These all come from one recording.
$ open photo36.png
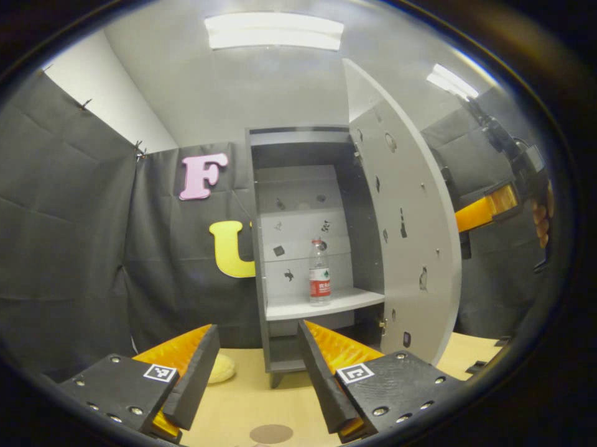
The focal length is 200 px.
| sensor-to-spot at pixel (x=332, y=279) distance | 806mm |
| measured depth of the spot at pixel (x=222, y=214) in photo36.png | 974mm |
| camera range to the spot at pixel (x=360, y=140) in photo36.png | 586mm |
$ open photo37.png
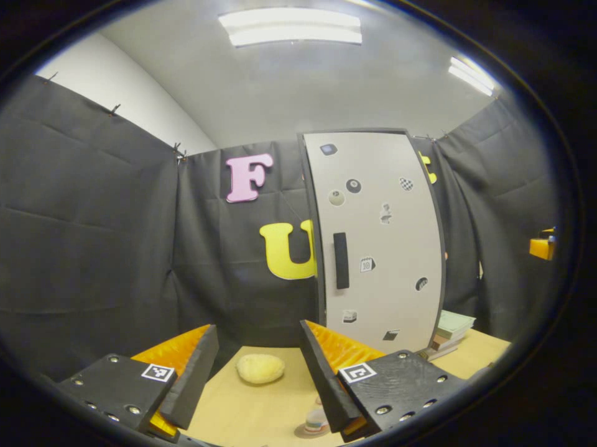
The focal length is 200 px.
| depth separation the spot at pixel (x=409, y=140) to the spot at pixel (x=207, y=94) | 1126mm |
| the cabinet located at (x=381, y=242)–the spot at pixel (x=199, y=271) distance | 890mm |
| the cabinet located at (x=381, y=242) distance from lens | 498mm |
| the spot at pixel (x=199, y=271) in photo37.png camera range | 930mm |
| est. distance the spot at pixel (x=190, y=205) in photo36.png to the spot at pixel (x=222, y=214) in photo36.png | 199mm |
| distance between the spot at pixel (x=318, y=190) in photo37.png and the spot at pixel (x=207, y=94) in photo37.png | 2229mm |
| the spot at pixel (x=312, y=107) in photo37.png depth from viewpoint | 2135mm |
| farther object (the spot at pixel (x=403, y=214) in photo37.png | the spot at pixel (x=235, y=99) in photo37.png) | The spot at pixel (x=235, y=99) in photo37.png |
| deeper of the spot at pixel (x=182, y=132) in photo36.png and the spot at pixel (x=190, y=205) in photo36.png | The spot at pixel (x=182, y=132) in photo36.png |
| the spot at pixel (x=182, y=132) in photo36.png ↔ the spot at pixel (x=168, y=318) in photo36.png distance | 2784mm |
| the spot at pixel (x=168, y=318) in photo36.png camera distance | 750mm |
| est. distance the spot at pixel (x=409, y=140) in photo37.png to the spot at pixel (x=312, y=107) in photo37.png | 2091mm |
